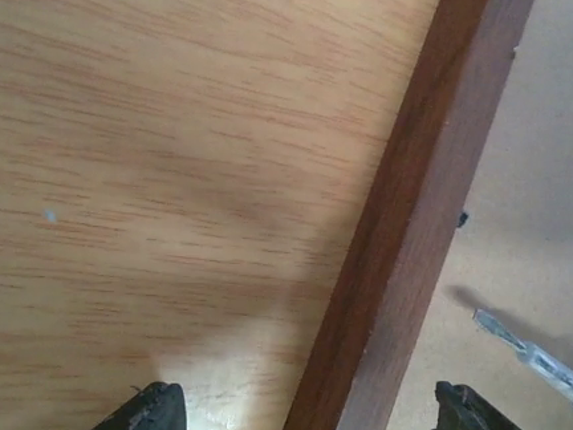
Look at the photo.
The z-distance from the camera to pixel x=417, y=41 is 12.3 centimetres.
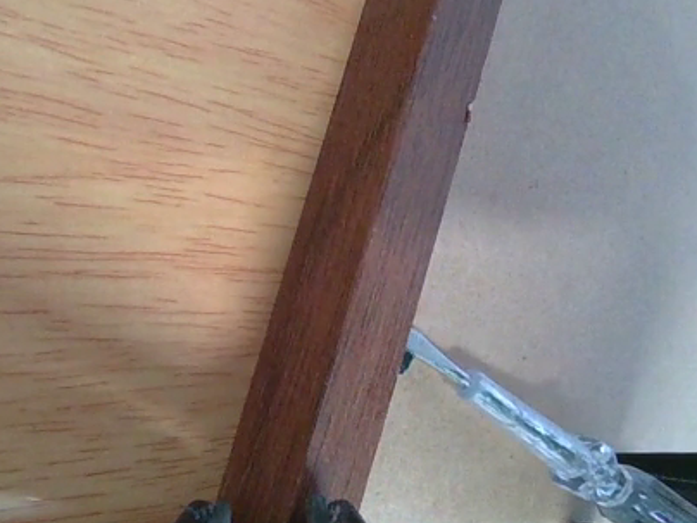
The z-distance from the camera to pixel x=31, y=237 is 7.6 centimetres.
